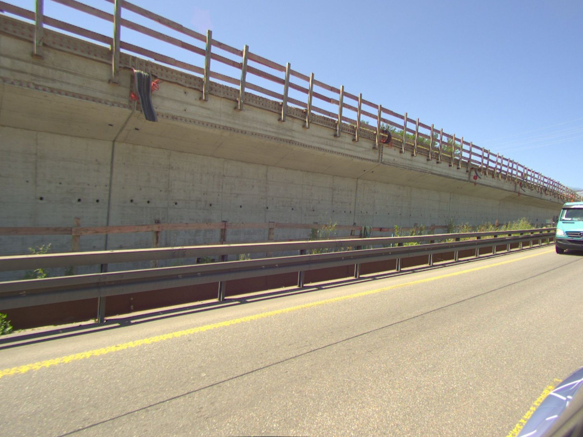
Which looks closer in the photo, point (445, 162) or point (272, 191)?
point (272, 191)

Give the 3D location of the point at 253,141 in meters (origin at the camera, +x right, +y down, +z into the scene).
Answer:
(-1.11, -2.17, 10.51)

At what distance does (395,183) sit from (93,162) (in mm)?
13607

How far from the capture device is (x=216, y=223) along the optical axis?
29.4 ft

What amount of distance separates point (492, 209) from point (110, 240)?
91.6 ft

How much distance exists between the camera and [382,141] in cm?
1481

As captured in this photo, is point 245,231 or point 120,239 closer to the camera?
point 120,239

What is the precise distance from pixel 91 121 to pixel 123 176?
1466mm

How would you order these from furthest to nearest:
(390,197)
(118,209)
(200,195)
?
(390,197), (200,195), (118,209)

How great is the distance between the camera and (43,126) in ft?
24.1

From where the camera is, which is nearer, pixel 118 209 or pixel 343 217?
pixel 118 209

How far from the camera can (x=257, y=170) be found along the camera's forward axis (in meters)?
11.7

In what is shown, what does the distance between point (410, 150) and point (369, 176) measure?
2.43m

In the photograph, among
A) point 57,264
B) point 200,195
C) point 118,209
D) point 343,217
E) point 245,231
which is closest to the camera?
point 57,264

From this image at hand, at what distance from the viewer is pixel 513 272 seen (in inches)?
403

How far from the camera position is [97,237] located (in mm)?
8356

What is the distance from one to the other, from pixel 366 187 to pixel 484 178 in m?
11.6

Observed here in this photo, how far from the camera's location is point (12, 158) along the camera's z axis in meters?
7.12

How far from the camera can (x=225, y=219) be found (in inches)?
431

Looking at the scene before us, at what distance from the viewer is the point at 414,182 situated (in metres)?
18.7

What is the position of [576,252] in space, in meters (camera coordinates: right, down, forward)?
(12.46, 1.42, 16.62)

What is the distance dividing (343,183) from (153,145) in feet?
26.7

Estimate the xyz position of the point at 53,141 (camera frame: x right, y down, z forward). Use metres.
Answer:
(-5.21, -1.62, 7.62)
